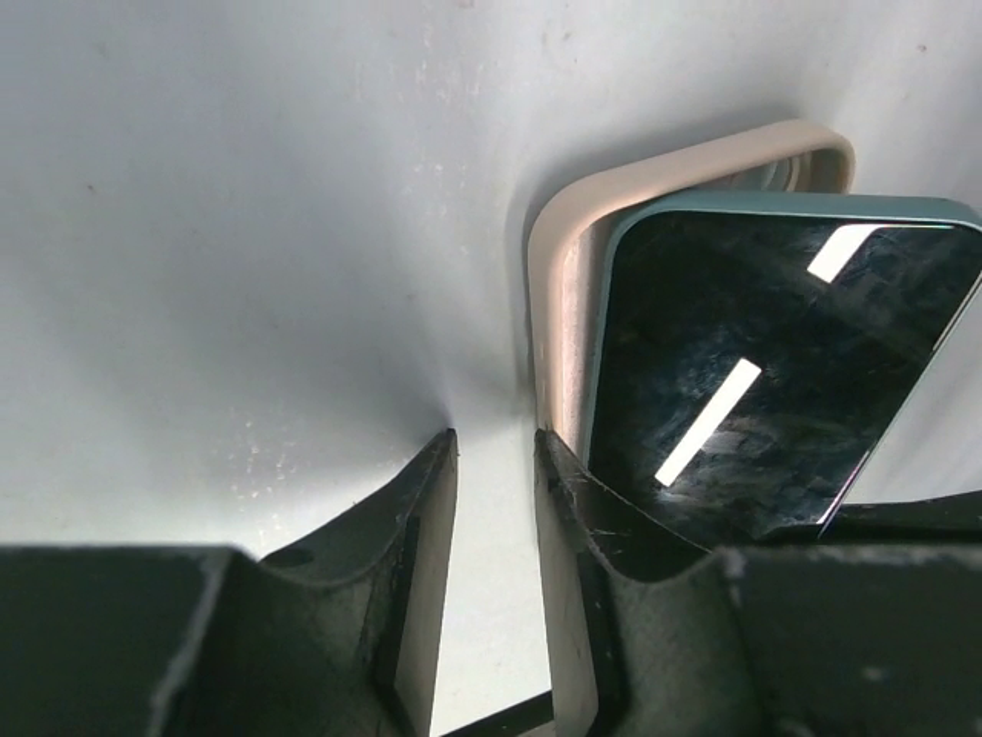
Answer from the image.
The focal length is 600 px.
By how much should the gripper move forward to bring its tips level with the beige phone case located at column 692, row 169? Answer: 2.4 centimetres
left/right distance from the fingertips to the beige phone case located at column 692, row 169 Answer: right 4.1 centimetres
